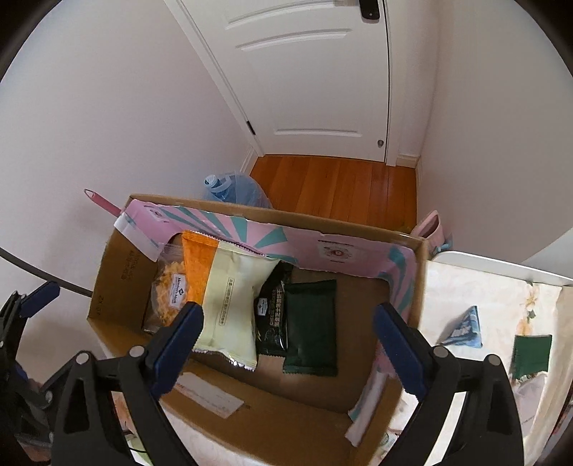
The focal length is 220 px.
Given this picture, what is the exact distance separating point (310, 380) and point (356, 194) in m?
1.02

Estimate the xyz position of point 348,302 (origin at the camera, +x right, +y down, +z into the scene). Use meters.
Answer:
(0.060, 0.055, 0.201)

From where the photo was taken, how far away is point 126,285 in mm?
228

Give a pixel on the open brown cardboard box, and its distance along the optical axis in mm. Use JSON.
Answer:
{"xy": [118, 272], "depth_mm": 217}

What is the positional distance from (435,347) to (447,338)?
14.9cm

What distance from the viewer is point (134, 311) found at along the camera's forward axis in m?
0.24

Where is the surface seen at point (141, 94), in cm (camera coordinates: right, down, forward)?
(-52.7, -54.9, 53.1)

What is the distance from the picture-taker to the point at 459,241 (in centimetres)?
42.7

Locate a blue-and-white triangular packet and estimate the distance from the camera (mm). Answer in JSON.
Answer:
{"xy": [464, 328], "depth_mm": 154}

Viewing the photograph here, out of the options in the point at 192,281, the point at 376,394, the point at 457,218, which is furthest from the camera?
the point at 457,218

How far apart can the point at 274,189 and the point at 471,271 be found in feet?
3.71

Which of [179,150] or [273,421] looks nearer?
[273,421]

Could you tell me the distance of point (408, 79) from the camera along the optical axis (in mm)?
581

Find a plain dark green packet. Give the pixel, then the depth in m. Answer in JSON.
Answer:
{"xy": [312, 326], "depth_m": 0.197}

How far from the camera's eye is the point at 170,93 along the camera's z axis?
641 mm

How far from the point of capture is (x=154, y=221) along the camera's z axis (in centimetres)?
25.4

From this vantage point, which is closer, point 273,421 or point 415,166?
point 273,421

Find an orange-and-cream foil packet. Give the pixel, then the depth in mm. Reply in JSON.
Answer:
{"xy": [233, 305], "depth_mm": 184}

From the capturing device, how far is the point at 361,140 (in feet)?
3.28

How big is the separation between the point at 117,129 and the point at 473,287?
0.95 meters

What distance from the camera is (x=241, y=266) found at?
202mm
